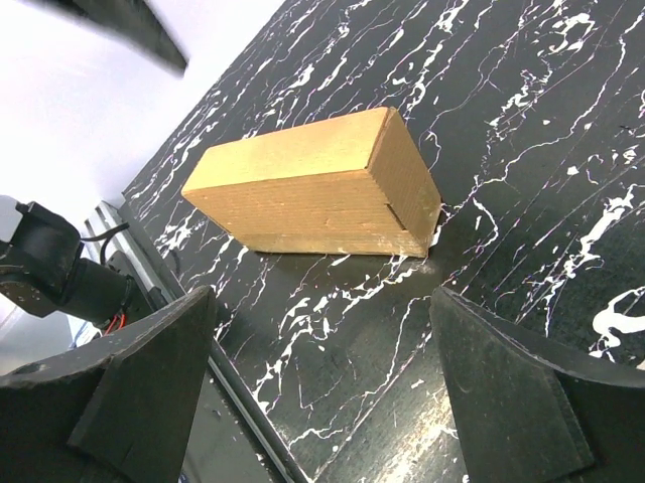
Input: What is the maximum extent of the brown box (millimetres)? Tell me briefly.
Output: Roughly 191 mm at its longest.
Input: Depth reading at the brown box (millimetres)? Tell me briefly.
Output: 236 mm.
